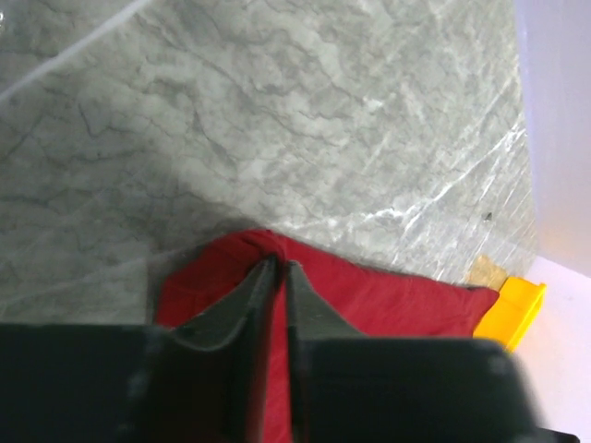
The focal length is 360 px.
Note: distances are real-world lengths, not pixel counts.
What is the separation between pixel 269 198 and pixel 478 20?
0.572 ft

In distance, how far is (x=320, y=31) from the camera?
14.1 cm

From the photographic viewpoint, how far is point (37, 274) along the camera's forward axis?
109mm

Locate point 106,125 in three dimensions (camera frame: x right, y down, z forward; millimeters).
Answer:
(-54, -29, 104)

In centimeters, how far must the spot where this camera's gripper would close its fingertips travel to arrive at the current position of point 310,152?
5.5

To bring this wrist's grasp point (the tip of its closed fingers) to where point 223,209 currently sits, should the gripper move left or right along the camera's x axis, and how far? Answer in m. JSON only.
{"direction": "left", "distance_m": 0.023}

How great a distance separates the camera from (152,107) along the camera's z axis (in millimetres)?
111

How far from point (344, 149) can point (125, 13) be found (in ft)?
0.377

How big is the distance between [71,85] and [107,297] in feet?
0.238

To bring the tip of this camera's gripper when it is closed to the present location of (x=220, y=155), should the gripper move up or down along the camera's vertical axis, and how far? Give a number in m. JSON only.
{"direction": "up", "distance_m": 0.043}

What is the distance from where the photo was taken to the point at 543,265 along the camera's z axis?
0.897 meters

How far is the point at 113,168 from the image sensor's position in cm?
11.0

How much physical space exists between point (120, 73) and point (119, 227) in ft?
0.160

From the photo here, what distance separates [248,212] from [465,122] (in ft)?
0.641

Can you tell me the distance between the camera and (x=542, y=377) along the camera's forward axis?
834mm

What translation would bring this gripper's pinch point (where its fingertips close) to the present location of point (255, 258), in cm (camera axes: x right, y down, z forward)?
(-1.1, -0.3, 0.6)

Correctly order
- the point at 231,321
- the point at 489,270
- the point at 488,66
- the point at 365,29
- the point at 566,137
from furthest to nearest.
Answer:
1. the point at 489,270
2. the point at 566,137
3. the point at 488,66
4. the point at 365,29
5. the point at 231,321

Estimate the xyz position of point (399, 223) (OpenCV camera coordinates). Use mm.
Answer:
(77, 0, 264)

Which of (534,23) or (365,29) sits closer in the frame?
(365,29)

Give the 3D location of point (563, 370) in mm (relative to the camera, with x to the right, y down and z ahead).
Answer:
(615, 335, 816)

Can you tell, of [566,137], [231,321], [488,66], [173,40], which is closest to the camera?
[231,321]

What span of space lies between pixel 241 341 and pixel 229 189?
84 millimetres

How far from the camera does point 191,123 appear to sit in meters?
0.121

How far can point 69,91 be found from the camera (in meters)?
0.094

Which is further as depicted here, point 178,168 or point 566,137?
point 566,137

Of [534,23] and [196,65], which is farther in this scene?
[534,23]

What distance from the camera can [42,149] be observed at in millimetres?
96
